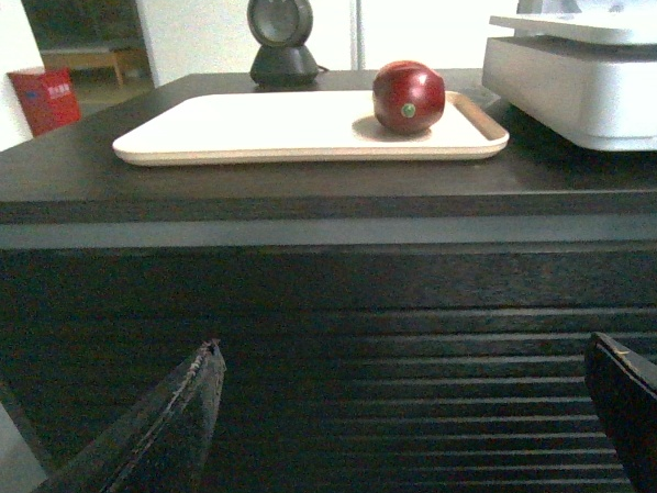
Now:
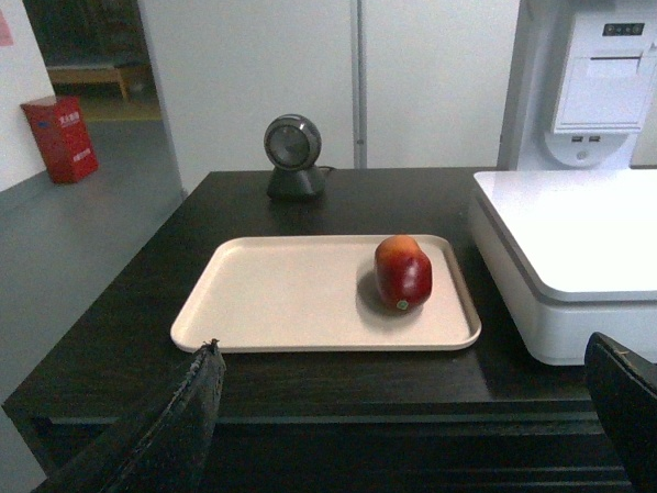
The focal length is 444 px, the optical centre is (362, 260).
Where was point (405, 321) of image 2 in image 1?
[411, 139]
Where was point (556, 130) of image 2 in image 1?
out of view
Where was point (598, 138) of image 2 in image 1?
out of view
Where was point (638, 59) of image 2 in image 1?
out of view
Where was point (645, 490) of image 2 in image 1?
on the gripper
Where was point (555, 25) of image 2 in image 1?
out of view
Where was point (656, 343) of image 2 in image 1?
out of view
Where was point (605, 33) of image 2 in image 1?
out of view
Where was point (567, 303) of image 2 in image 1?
[629, 53]
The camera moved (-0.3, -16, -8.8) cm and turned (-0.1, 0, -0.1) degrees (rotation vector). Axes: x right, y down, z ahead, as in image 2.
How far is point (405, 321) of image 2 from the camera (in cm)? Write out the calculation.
Same point in image 1: (411, 139)
Lens distortion: small
Without the rotation = (411, 139) rotated by (0.1, 0, 0.1) degrees = (411, 138)
Parallax in y = 138 − 321 = -183 px
Pixels from centre = 138 − 260 = -122 px
Depth = (focal length × move down − pixels from centre × move ahead) / parallax = (444 × (-16) − (-122) × (-8.8)) / (-183) = (-7104 − 1073.6) / (-183) = -8177.6 / (-183) = 44.7 cm
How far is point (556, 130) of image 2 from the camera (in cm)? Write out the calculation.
Same point in image 1: out of view, so can't triangulate
Estimated depth ≈ 59.4 cm
